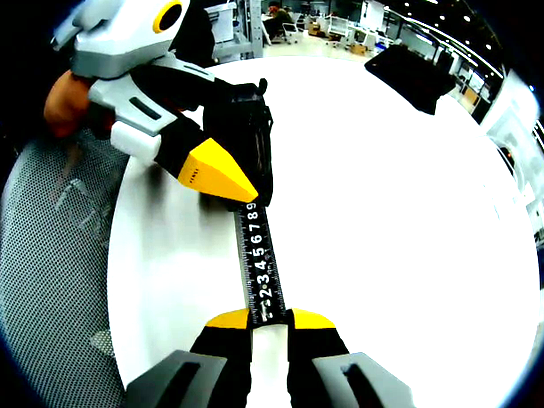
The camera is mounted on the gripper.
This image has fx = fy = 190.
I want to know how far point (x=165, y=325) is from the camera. The camera depth at point (x=165, y=325) is 11.3 cm.
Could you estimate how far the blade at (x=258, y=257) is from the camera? In this image, the depth of the blade at (x=258, y=257) is roughly 11.8 cm.
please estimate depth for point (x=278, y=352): The depth of point (x=278, y=352) is 10.5 cm.
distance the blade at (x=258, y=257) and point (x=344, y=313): The direct distance between the blade at (x=258, y=257) and point (x=344, y=313) works out to 7.8 cm.
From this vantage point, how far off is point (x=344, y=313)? In camera coordinates, point (x=344, y=313) has a depth of 11.6 cm.
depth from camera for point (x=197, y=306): As far as I can tell, point (x=197, y=306) is 12.5 cm from the camera.
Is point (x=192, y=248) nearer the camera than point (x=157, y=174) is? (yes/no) Yes
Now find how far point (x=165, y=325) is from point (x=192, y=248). The distance from point (x=192, y=248) to point (x=165, y=325) is 7.4 cm.
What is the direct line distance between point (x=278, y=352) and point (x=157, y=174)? A string stretched from point (x=278, y=352) to point (x=157, y=174) would measure 22.5 cm.
